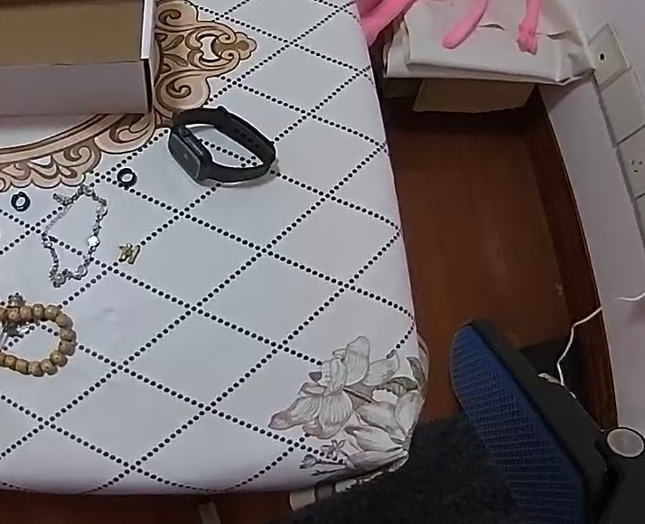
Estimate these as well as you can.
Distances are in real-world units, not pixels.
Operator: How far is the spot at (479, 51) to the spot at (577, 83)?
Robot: roughly 198 mm
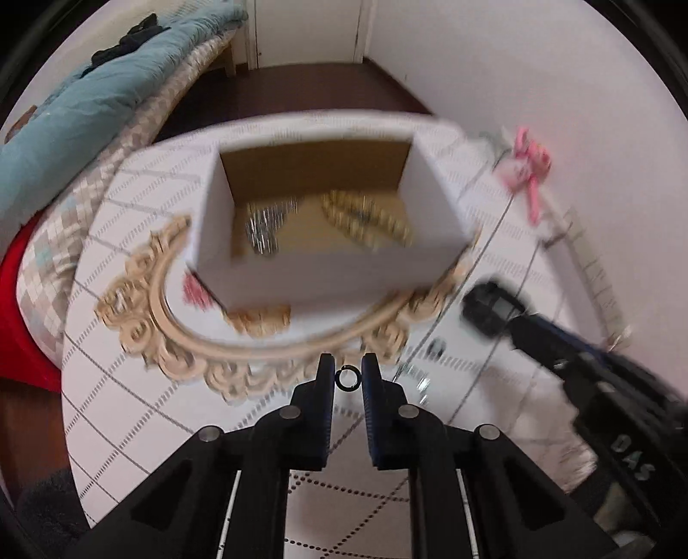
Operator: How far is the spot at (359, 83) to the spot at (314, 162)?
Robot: roughly 1714 mm
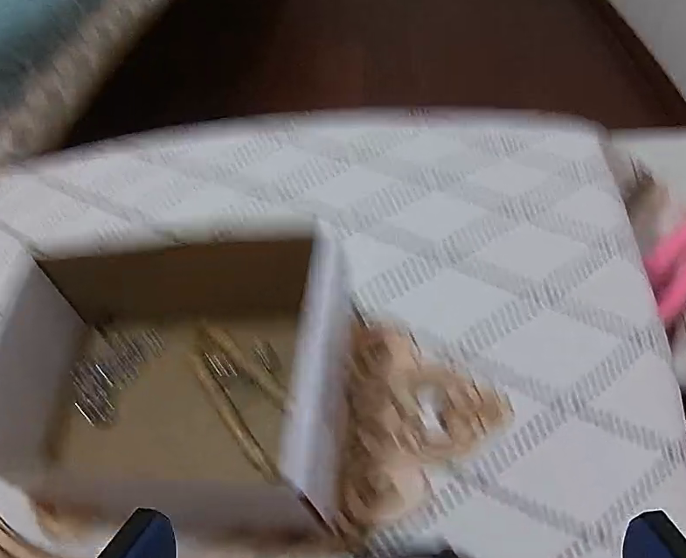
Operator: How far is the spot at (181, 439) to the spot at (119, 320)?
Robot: roughly 92 mm
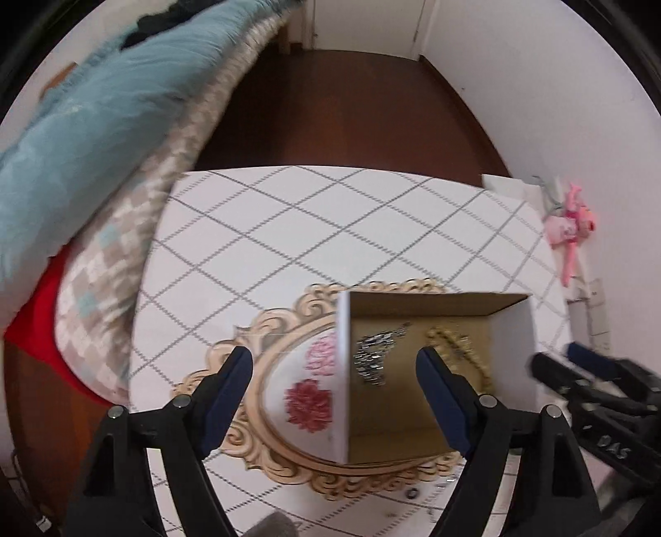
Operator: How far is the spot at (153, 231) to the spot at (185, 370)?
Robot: roughly 197 mm
